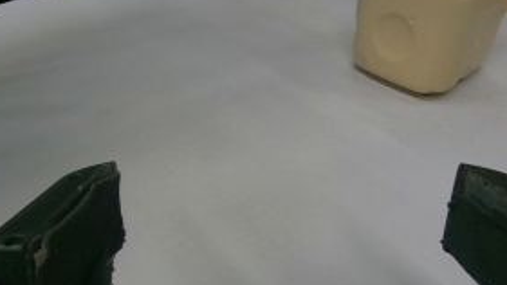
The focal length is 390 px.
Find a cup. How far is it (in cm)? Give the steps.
Pixel: (433, 15)
Edges: (358, 20), (500, 20)
Span in the image = 500 - 358 = 142 px
Real span: about 9.5 cm
Distance = focal length * real span / span in the image = 390 * 9.5 / 142 = 26.1 cm
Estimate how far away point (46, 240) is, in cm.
6.4
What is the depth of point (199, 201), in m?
0.233
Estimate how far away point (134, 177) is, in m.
0.252
